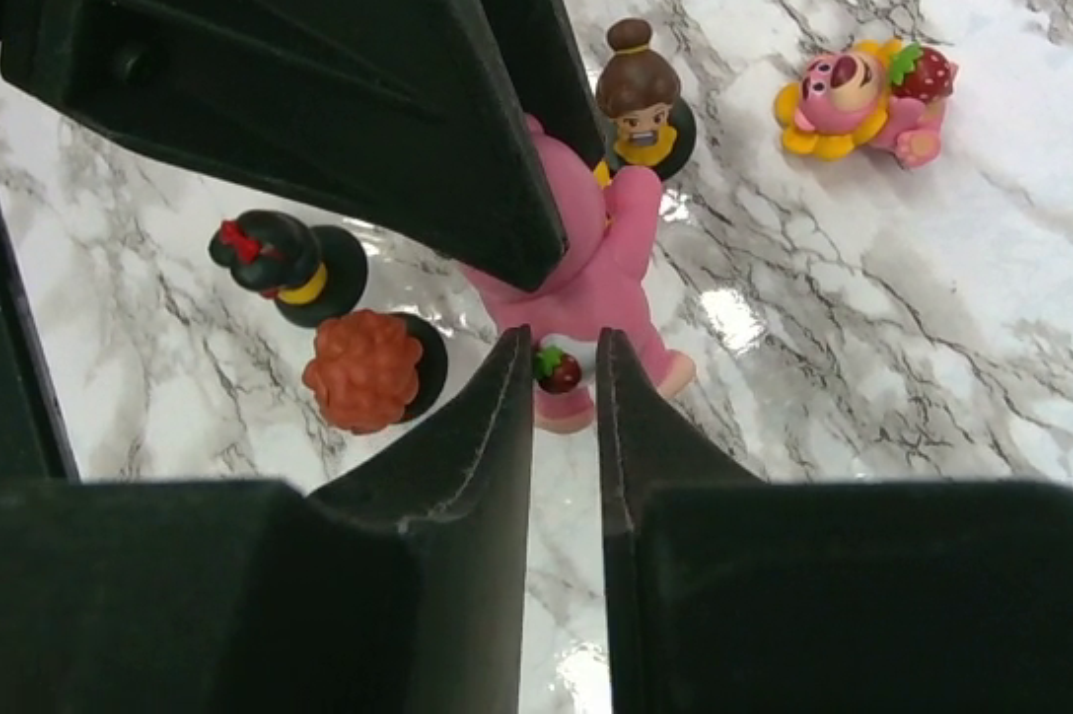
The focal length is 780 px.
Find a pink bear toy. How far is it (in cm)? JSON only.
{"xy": [590, 294], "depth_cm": 14.9}
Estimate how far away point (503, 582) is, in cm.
9.1
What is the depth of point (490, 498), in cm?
8.0
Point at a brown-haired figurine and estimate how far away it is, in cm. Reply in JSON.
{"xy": [640, 87], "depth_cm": 28.1}
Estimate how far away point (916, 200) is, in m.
0.309
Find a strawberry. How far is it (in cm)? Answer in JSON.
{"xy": [920, 73], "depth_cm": 27.4}
